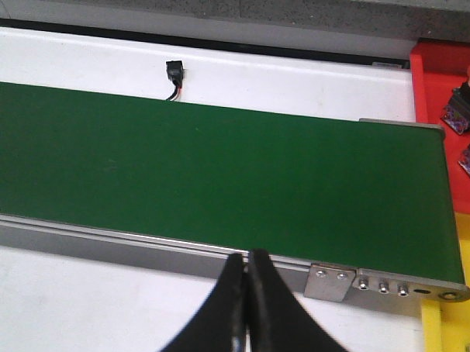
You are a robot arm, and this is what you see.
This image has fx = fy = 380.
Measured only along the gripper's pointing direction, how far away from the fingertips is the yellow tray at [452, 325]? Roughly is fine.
16 centimetres.
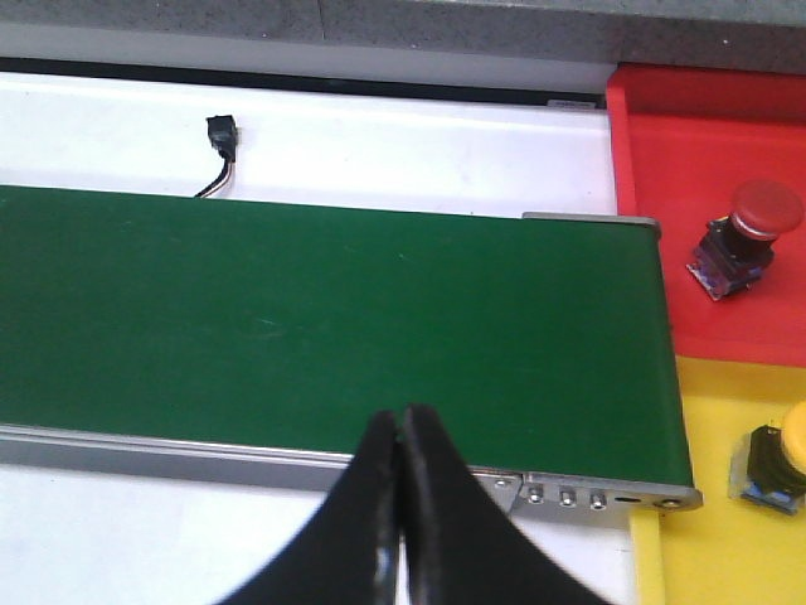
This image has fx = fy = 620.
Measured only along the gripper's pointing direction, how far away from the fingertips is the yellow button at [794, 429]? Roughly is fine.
15 centimetres.
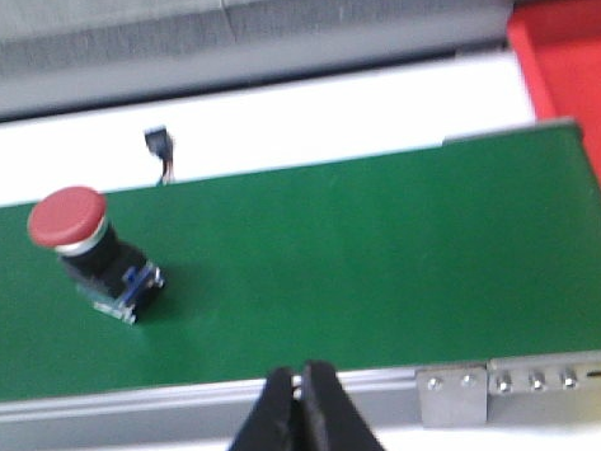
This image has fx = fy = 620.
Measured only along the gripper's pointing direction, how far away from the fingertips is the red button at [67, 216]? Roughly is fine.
18 centimetres.
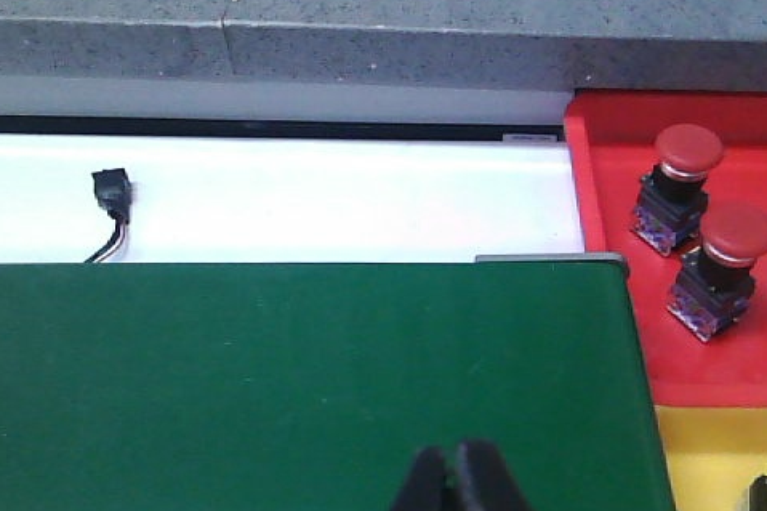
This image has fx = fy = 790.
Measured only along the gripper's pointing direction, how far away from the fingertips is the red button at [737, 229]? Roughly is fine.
29 centimetres.
